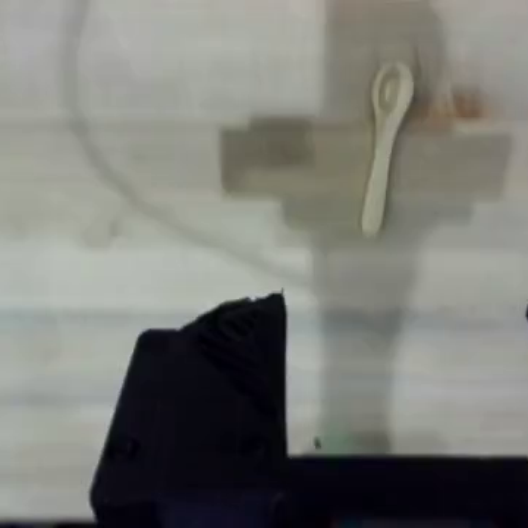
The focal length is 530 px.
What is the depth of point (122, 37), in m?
0.327
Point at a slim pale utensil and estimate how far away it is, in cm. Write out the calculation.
Position in the image: (395, 85)
Endpoints: (381, 227), (395, 62)
Apparent size = sqrt((395 - 381)**2 + (227 - 62)**2) = 166 px
Physical size ~ 10.7 cm
Depth = focal length * physical size / apparent size = 530 * 10.7 / 166 = 34.2 cm
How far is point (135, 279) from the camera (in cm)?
39.6
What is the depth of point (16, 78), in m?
0.337
